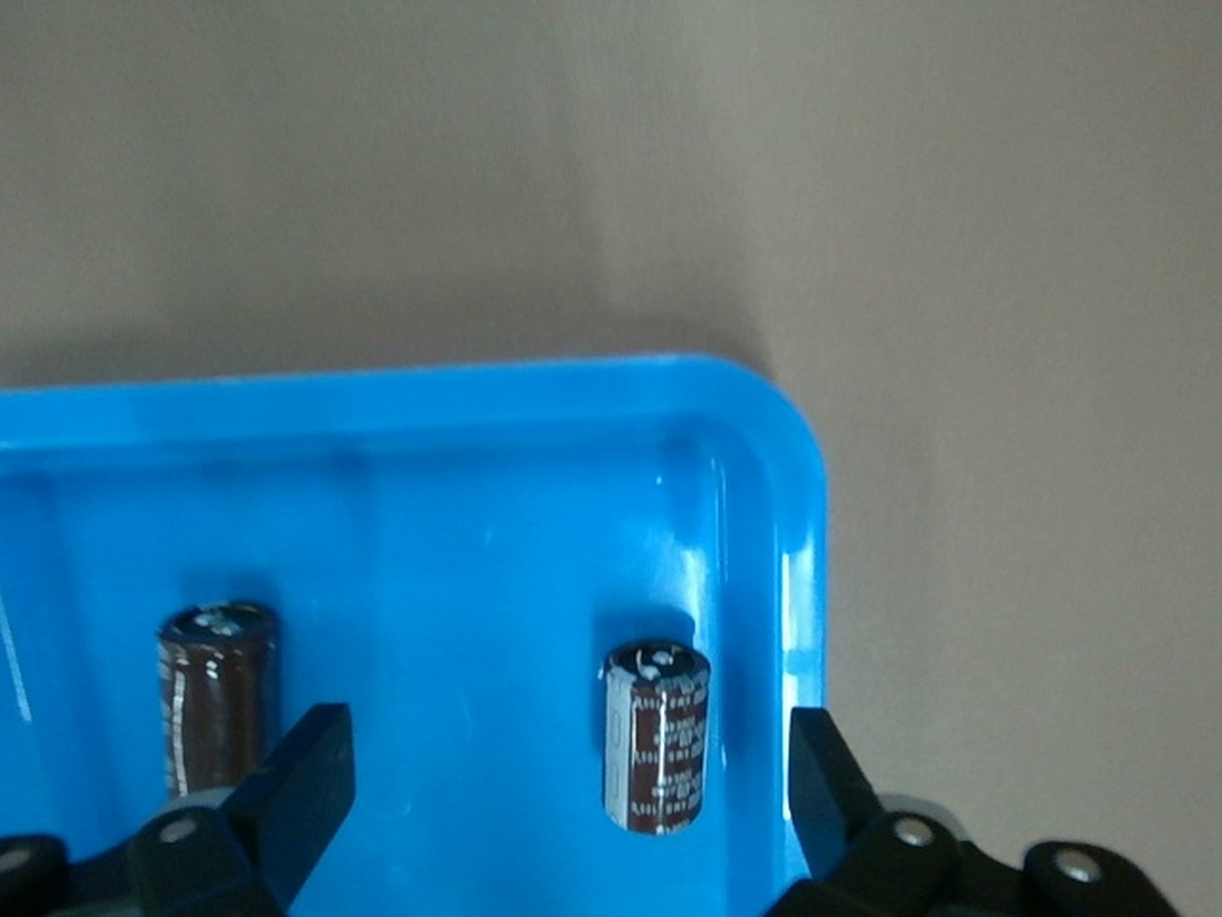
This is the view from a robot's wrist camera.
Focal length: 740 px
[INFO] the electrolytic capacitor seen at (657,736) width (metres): 0.028
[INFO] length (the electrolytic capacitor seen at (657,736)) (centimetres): 5.2
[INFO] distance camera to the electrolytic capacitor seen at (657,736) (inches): 7.7
